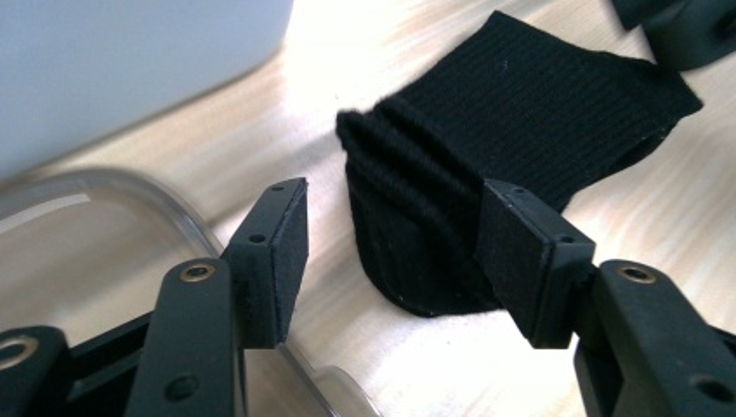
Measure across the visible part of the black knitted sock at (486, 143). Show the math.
Physical size ~ 12.3 cm
Endpoints: (363, 264), (583, 49)
Apparent size = sqrt((583 - 363)**2 + (264 - 49)**2) = 308 px
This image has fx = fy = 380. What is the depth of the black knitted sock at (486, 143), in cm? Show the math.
Distance = focal length * physical size / apparent size = 380 * 12.3 / 308 = 15.2 cm
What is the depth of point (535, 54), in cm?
15.5
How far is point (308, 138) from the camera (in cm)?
14.6
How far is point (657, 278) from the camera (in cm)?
6.7
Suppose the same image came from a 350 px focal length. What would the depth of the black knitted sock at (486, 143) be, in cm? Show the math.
Distance = focal length * physical size / apparent size = 350 * 12.3 / 308 = 14.0 cm
